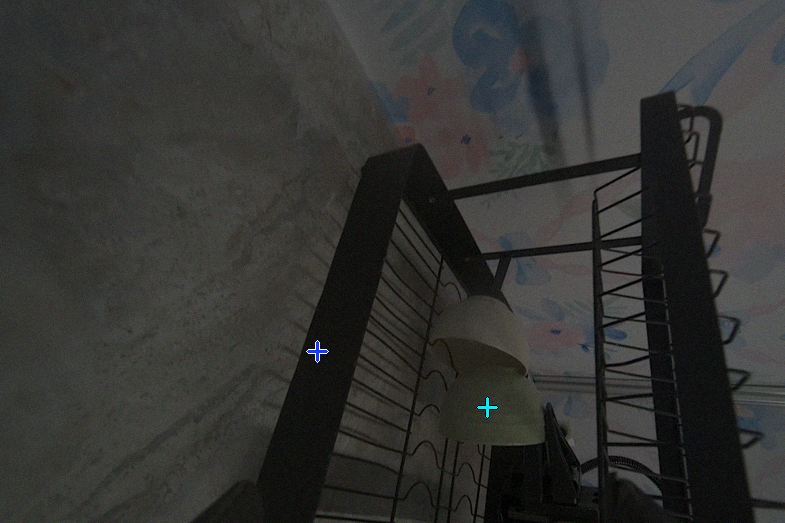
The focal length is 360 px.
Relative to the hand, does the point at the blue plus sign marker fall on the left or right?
Left.

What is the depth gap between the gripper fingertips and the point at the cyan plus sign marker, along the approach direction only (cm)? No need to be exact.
19 cm.

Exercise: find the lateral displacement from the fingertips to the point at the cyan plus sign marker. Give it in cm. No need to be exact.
5 cm to the right.

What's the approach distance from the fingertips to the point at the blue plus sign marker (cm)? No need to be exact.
13 cm.

